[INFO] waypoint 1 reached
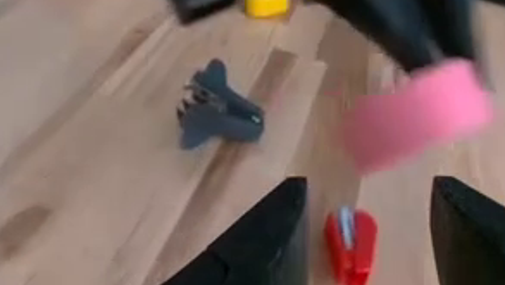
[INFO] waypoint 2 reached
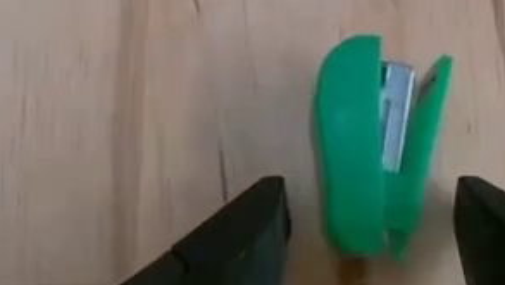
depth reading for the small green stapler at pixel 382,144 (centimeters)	10.0
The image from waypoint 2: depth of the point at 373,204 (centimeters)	9.9
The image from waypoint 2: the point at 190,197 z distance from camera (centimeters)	11.4
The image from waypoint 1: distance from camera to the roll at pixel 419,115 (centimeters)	18.3
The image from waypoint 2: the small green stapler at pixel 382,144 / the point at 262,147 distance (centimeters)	2.6
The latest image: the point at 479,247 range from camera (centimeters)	8.9
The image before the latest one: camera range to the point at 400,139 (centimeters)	18.8
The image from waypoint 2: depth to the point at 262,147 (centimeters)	11.4
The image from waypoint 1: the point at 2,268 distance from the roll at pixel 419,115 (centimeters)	19.4
